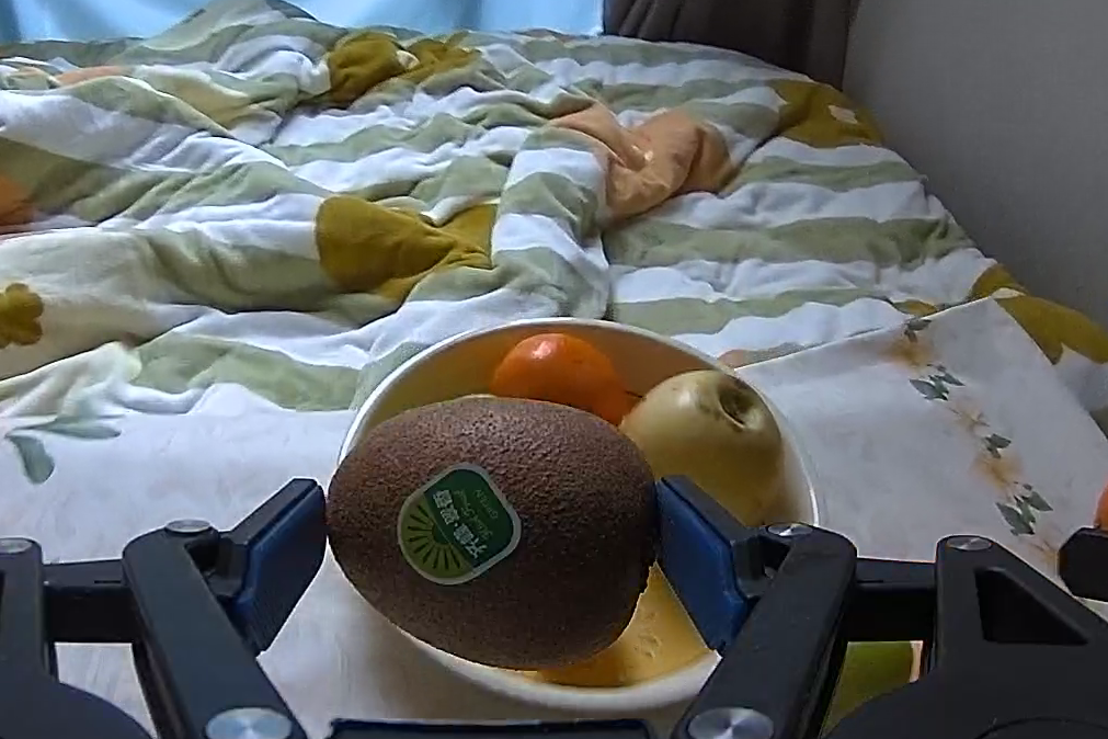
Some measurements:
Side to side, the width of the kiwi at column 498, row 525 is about 5.6 cm.
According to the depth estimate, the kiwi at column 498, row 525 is 12.6 cm from the camera.
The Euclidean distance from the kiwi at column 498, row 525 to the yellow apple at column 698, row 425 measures 19.1 cm.
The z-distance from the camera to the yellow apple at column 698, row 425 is 30.1 cm.
